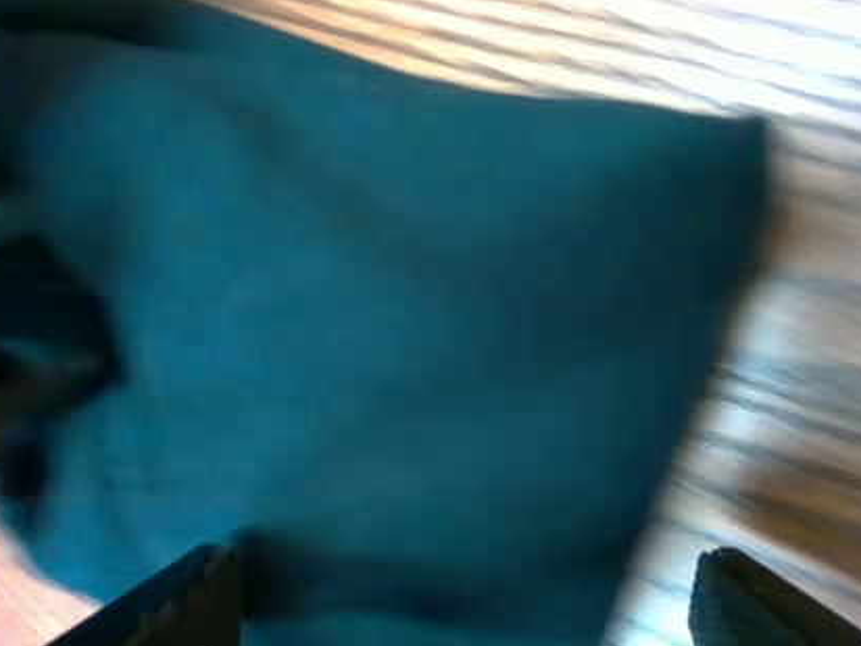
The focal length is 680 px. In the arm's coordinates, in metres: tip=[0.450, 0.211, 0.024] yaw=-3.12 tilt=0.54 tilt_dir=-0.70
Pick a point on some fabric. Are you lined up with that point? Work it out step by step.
Fabric: pixel (413, 265)
Where the gripper would land: (528, 520)
Gap right in the image ≈ -0.022 m
Gap up in the image ≈ 0.044 m
Image right, in the arm's axes = (cos(yaw), sin(yaw)) = (cos(-3.12), sin(-3.12)) = (-1.000, -0.022)
Image up, in the arm's axes = (-sin(yaw), cos(yaw)) = (0.022, -1.000)
Move = gap right × image right + gap up × image up = -0.022 × (-1.000, -0.022) + 0.044 × (0.022, -1.000) = (0.023, -0.044) m
Goal = tip + move = (0.450, 0.211) + (0.023, -0.044) = (0.473, 0.167) m
Length of the move = √(0.023² + (-0.044)²) = 0.050 m
Lined up (within 0.02 m)? 0.050 ≥ 0.02, so no
